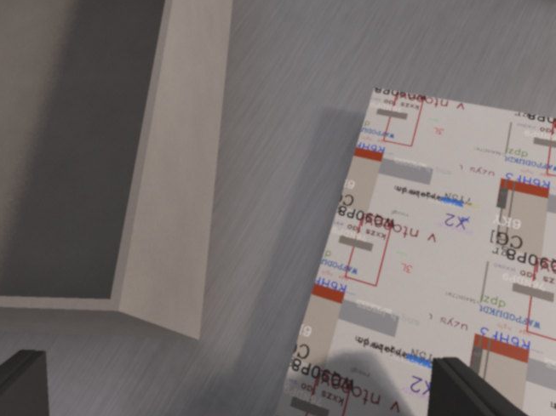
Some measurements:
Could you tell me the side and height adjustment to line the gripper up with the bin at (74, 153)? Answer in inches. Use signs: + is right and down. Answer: -2.9, -2.3
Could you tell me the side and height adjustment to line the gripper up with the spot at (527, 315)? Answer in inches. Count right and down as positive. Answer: 3.2, -0.5
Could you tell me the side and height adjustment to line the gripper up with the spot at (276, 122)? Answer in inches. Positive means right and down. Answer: 0.6, -2.8
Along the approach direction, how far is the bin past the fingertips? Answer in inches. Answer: 3.5
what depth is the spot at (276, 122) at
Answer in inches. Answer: 6.8
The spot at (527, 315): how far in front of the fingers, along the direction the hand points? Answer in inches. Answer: 0.6
